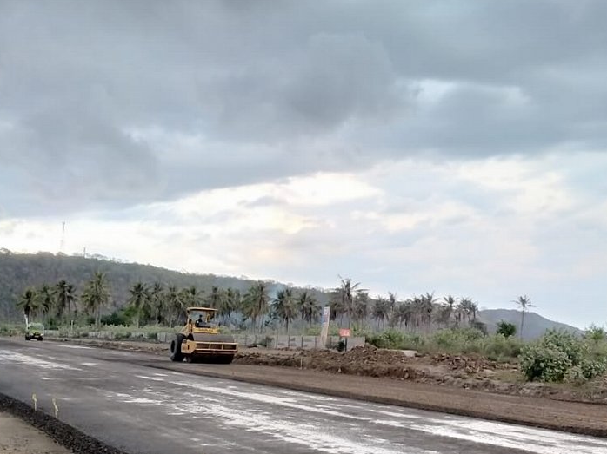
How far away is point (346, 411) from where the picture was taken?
654 inches

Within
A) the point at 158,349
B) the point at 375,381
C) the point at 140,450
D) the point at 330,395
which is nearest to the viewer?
the point at 140,450

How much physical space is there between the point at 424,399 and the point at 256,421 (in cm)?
601

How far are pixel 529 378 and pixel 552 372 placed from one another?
1098mm

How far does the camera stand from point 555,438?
1230 centimetres

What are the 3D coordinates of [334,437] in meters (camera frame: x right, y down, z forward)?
(0.52, 3.56, 12.81)

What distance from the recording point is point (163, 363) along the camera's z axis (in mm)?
37626

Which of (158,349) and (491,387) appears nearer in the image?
(491,387)

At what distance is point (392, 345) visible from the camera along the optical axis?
4900 cm

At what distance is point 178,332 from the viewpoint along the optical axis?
41483 millimetres

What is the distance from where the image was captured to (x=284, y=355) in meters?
40.7

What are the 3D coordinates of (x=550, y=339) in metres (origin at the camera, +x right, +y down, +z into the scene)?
(8.27, 3.78, 24.90)

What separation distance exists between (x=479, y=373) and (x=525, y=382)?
420cm

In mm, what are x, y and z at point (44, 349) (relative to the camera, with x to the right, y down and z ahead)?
(-17234, 8310, 53237)

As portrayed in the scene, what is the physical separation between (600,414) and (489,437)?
527 cm

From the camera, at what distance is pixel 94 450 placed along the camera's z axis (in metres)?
12.4

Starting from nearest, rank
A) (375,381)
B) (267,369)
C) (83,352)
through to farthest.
(375,381), (267,369), (83,352)

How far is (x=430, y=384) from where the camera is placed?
2583 cm

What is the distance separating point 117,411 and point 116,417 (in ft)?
3.02

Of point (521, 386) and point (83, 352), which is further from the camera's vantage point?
point (83, 352)

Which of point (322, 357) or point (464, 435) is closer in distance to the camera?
point (464, 435)

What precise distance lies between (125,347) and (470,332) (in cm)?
2718

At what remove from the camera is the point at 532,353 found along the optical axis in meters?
24.5
